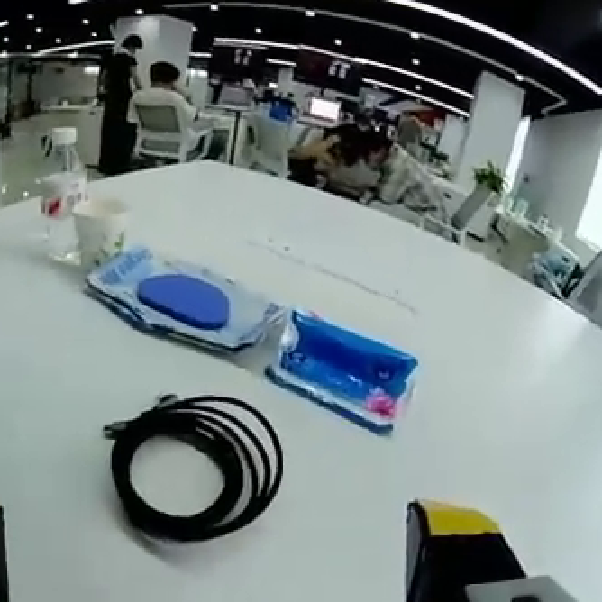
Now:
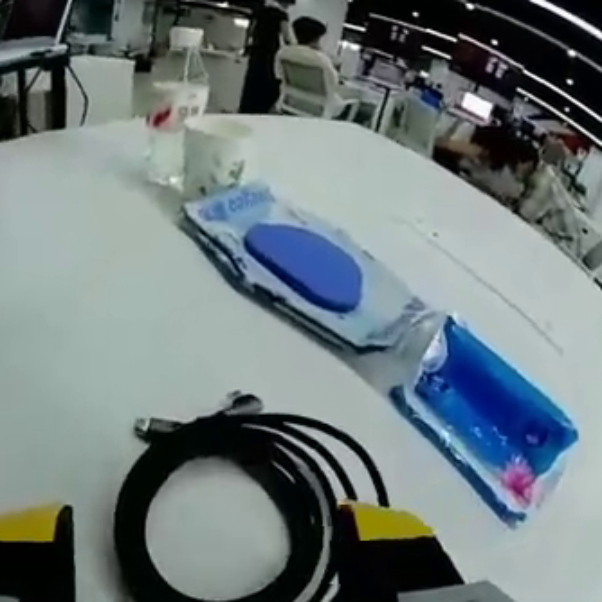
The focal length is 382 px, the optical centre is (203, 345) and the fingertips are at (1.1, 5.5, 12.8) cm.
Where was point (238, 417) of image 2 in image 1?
[167, 407]
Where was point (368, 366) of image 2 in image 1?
[244, 359]
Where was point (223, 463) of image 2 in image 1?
[164, 438]
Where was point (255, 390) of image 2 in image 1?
[171, 390]
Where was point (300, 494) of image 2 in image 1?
[220, 444]
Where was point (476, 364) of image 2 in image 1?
[324, 338]
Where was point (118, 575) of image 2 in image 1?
[125, 516]
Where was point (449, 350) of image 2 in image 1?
[300, 334]
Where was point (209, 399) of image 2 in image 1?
[145, 402]
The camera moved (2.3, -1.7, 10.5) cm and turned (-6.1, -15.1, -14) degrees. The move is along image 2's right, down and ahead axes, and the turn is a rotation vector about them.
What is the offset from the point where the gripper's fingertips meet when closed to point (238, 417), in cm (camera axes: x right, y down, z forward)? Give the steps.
Same point in image 1: (167, 407)
Lens distortion: small
With the camera's turn undone = (167, 407) rotated by (6.1, 15.1, 14) degrees = (258, 368)
Shift in y = 368 - 417 = -49 px
Pixels from centre = 368 - 345 = 23 px
Depth = (focal length * move down - pixels from centre * move ahead) / shift = (382 * (-1.7) - 23 * 10.5) / (-49) = (-649.4 - 241.5) / (-49) = -890.9 / (-49) = 18.2 cm
Right of the camera = (x - centre x) * depth / focal length = (238 - 203) * 18.2 / 382 = 1.7 cm
Down from the camera = (y - centre y) * depth / focal length = (417 - 345) * 18.2 / 382 = 3.4 cm
Offset = (right, down, depth) - fingertips = (1.7, 3.4, 18.2) - (1.1, 5.5, 12.8) = (0.6, -2.1, 5.4) cm
Between the fingers? no
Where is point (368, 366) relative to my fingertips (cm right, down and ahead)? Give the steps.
Same point in image 1: (244, 359)
Lens distortion: small
With the camera's turn undone = (244, 359) rotated by (6.1, 15.1, 14) degrees = (351, 341)
Shift in y = 341 - 366 = -25 px
Pixels from centre = 341 - 345 = -4 px
Depth = (focal length * move down - pixels from centre * move ahead) / shift = (382 * (-1.7) - (-4) * 10.5) / (-25) = (-649.4 - (-42)) / (-25) = -607.4 / (-25) = 24.3 cm
Right of the camera: about 11.2 cm
Down from the camera: about 1.4 cm
Offset = (right, down, depth) - fingertips = (11.2, 1.4, 24.3) - (1.1, 5.5, 12.8) = (10.1, -4.1, 11.5) cm
Between the fingers? no
